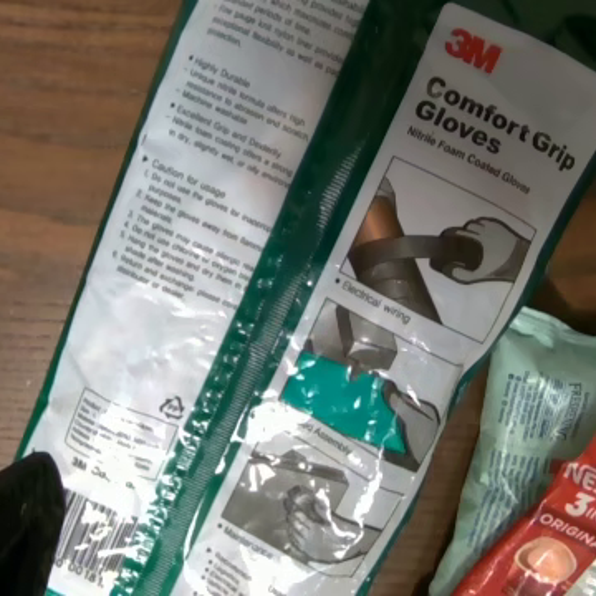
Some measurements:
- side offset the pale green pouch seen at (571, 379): Right: 8 centimetres
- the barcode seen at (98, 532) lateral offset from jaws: Left: 8 centimetres
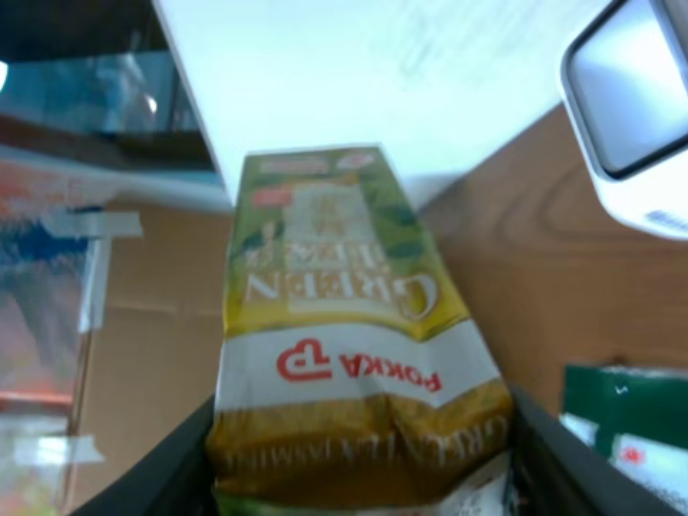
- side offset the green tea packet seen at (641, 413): Right: 18 centimetres
